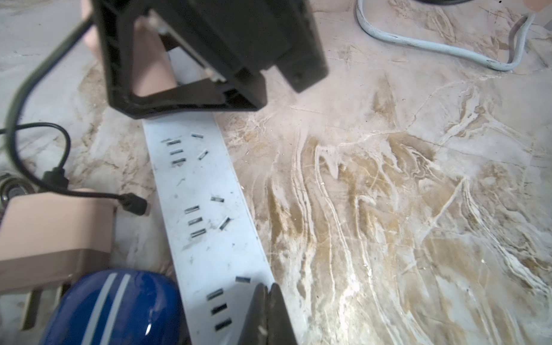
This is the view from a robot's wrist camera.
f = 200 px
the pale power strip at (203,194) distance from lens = 11.2cm.
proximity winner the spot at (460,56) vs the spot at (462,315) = The spot at (462,315).
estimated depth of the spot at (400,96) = 21.2cm.
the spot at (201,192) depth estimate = 11.2cm.
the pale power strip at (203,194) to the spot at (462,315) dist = 18.3cm.
